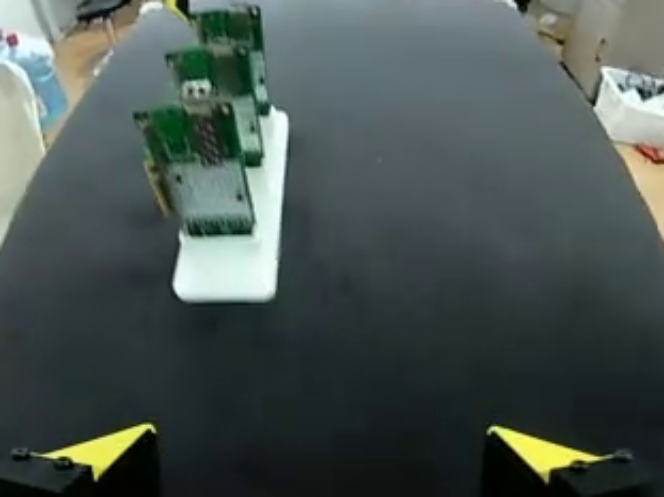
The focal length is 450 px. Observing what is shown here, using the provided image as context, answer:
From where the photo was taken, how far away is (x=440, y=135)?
0.459 m

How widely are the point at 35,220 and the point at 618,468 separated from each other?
494 mm

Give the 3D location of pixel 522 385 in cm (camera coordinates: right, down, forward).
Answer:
(13.8, 9.7, 29.3)

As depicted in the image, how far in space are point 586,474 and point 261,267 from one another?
30.3 cm

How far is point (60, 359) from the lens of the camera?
0.302 metres

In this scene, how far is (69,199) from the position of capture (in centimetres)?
40.9

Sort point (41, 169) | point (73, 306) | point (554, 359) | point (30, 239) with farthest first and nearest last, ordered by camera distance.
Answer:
point (41, 169) → point (30, 239) → point (73, 306) → point (554, 359)

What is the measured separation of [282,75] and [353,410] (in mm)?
418

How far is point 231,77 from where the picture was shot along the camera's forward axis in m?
0.305

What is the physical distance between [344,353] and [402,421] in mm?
64

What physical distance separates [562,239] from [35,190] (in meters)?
0.546

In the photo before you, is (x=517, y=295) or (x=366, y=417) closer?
(x=366, y=417)

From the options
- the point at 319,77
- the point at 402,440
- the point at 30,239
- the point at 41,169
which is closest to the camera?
the point at 402,440

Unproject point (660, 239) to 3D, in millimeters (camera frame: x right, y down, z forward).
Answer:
(341, -13, 375)

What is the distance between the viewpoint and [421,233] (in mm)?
378

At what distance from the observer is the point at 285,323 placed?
0.327 meters

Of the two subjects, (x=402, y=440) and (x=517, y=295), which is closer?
(x=402, y=440)

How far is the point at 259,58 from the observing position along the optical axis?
0.379 meters

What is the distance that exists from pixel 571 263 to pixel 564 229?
3.9 centimetres

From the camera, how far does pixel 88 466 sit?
0.224 feet

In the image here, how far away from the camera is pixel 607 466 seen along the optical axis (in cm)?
7.0

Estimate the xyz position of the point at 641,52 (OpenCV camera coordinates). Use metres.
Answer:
(1.420, -0.918, 1.556)

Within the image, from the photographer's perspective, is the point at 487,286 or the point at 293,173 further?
the point at 293,173
